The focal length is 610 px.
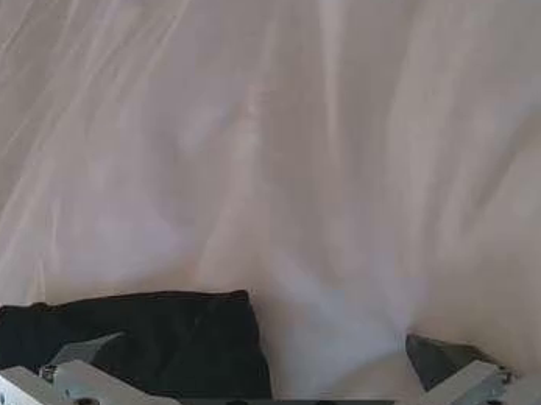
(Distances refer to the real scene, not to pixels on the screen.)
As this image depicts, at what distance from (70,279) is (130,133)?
94mm

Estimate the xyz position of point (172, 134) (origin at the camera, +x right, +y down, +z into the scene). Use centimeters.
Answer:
(-5.4, -3.7, 33.5)

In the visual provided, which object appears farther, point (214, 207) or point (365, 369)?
point (214, 207)

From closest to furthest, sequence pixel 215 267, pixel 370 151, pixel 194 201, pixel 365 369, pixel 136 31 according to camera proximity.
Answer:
pixel 365 369 < pixel 370 151 < pixel 215 267 < pixel 194 201 < pixel 136 31

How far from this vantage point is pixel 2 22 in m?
0.88

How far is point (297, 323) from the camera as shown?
215 mm

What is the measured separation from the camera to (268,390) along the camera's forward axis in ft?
0.68

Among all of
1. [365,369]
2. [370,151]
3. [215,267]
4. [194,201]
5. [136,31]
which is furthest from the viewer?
[136,31]

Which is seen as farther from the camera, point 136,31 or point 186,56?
point 136,31

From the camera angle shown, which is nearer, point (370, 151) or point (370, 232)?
point (370, 232)

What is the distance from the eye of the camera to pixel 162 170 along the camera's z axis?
32.2 centimetres

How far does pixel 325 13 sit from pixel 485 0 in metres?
0.09

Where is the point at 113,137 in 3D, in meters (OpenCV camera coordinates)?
(-0.096, -0.039, 0.367)

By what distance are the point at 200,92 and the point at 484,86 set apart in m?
0.17

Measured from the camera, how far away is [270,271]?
0.24 meters

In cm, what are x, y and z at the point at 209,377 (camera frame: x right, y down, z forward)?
(-2.2, 6.4, 22.0)

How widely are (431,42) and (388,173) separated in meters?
0.06

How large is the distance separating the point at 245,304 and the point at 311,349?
0.04m

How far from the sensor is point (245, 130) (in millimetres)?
298

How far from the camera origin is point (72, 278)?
0.32 m

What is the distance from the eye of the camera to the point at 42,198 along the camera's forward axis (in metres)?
0.39

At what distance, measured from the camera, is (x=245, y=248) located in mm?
255

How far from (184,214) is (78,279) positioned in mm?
70
